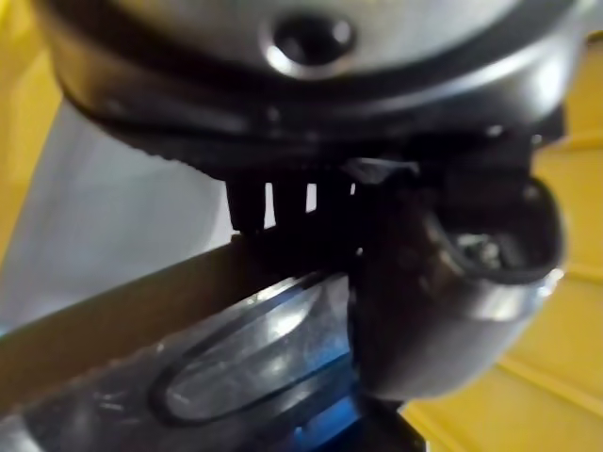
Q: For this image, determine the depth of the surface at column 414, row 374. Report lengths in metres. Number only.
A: 0.059
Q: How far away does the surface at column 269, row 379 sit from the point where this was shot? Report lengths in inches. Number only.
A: 3.4
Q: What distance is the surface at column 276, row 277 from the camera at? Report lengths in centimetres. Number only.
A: 7.0
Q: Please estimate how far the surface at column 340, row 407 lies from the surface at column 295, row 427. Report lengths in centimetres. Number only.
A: 2.0
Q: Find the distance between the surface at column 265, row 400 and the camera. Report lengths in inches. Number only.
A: 3.6
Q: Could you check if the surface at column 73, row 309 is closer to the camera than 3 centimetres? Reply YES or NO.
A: NO
